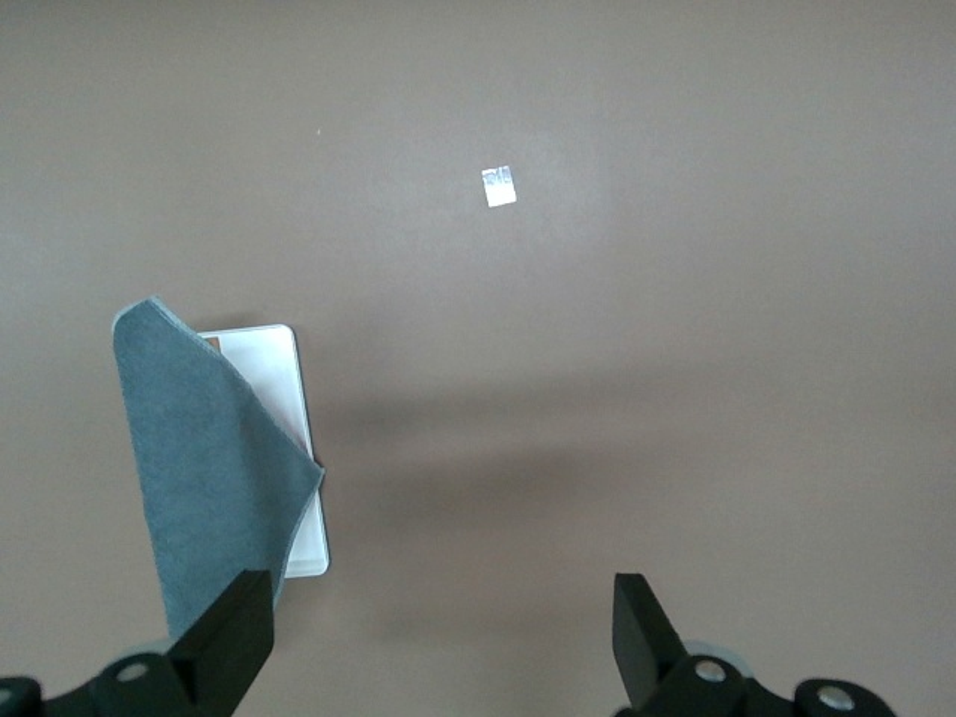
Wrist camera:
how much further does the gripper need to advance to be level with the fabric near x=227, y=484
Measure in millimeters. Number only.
242
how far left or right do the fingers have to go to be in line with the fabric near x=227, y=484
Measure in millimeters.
left by 171
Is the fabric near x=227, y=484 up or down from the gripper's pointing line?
down
